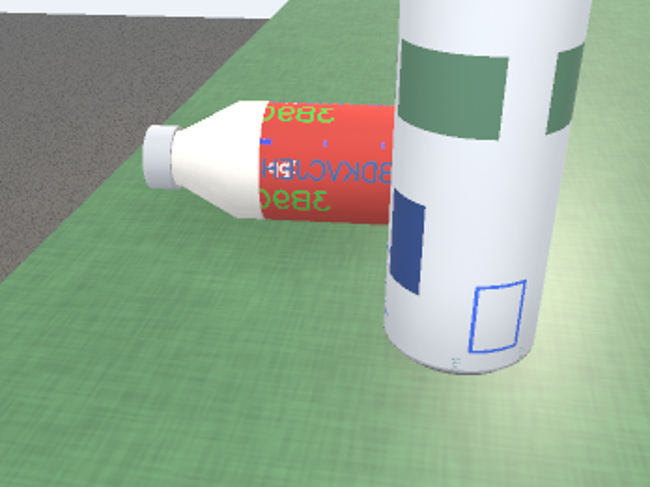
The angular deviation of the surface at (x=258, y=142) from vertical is 39 deg.
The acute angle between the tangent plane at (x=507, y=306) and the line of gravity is 0 deg.
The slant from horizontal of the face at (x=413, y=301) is 90 deg.
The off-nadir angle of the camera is 62 deg.
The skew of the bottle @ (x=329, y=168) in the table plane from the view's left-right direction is 6 deg.
